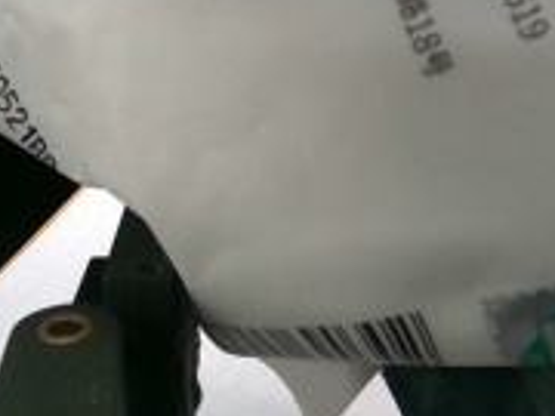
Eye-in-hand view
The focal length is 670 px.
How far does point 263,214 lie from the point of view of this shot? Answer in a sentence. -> The distance from the camera to point 263,214 is 7.3 cm.
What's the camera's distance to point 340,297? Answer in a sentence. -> As far as I can tell, point 340,297 is 7.0 cm from the camera.
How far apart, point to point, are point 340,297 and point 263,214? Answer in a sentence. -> Point 340,297 and point 263,214 are 1.2 cm apart.
